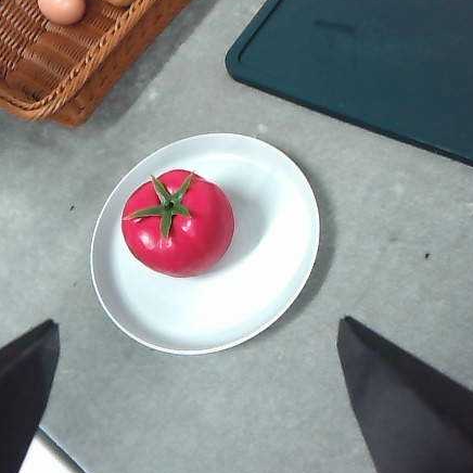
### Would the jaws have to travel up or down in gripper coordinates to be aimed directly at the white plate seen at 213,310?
down

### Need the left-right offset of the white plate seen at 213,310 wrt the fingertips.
0.4 in right

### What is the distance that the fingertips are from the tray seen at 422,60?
around 14.3 in

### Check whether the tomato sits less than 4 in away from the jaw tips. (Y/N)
N

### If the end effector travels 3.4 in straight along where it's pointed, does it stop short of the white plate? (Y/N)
Y

